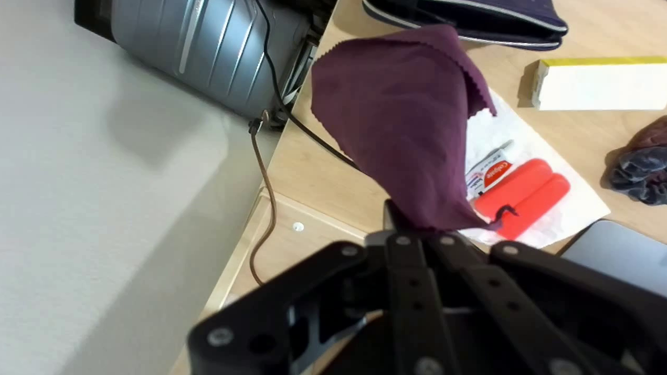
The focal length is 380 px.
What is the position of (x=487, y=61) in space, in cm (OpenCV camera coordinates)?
(18.1, -14.9, 45.3)

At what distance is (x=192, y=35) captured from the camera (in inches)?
40.62

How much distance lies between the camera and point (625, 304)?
0.313ft

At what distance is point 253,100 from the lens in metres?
1.116

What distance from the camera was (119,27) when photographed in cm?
106.7

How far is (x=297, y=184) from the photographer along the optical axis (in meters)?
0.586

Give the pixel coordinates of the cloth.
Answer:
(408,114)

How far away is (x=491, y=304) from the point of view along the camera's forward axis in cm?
9.0

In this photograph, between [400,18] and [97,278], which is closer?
[400,18]

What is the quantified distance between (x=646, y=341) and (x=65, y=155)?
1002 millimetres

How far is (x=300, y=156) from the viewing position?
55.9cm

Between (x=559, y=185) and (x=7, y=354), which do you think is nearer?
(x=559, y=185)

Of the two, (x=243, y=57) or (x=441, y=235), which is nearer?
(x=441, y=235)

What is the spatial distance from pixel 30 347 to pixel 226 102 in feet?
2.453

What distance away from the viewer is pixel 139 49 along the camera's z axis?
108.6cm

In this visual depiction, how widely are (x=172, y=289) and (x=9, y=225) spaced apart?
305mm

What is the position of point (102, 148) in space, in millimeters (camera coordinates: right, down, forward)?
(-534, -91, 894)

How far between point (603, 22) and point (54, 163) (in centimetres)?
97.3
